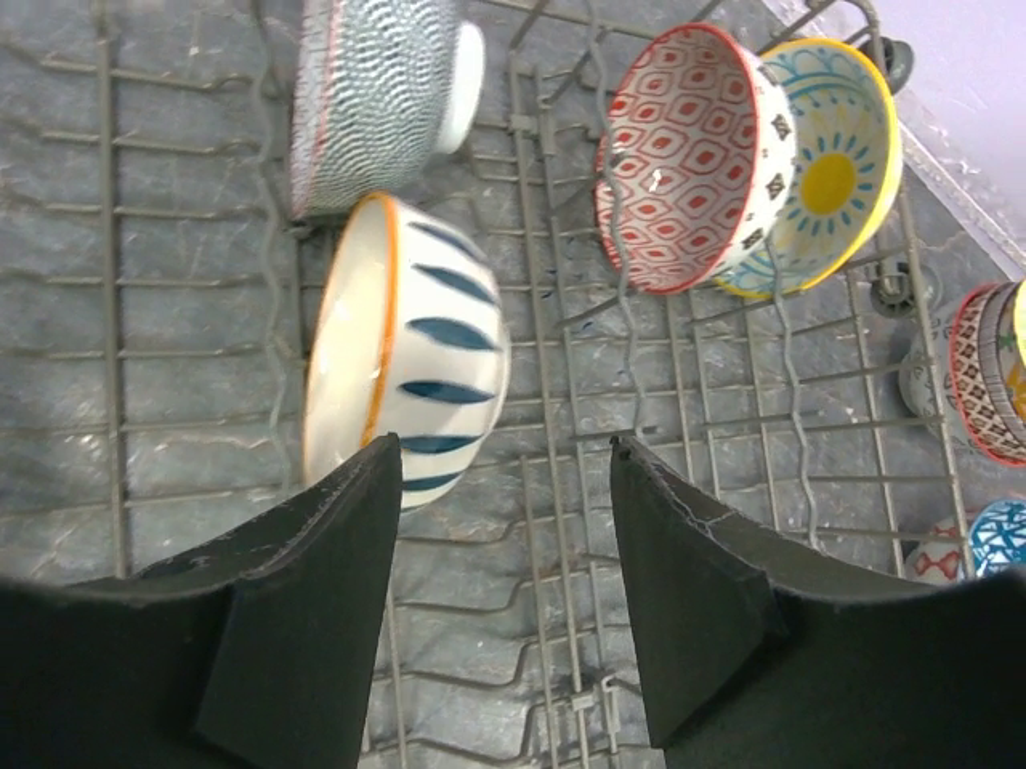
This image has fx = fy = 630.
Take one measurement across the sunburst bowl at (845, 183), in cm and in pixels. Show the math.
Actual size: about 10.8 cm
Edges: (794, 290), (847, 45)
Size in pixels = sqrt((847 - 794)^2 + (290 - 45)^2) = 251 px
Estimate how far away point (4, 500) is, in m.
0.22
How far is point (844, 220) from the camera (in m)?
0.32
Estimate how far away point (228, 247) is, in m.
0.26
